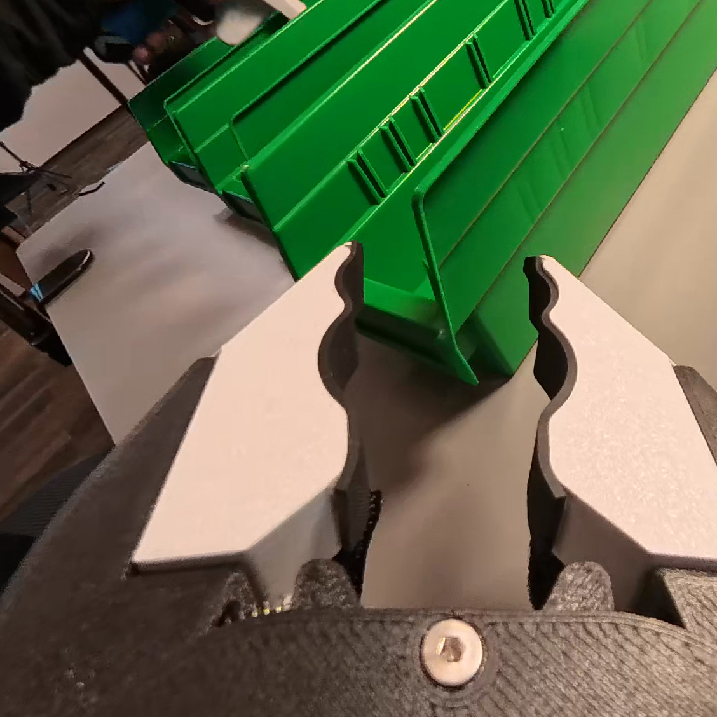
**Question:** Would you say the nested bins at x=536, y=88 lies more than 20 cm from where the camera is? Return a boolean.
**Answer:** False

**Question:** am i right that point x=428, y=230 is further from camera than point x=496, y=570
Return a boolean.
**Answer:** False

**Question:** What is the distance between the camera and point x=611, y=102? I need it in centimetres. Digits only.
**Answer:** 17.7

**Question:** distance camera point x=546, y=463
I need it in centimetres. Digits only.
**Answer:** 7.3

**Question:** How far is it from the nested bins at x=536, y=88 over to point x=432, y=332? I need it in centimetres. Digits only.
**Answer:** 8.7

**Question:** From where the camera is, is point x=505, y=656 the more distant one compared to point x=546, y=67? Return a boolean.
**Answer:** False

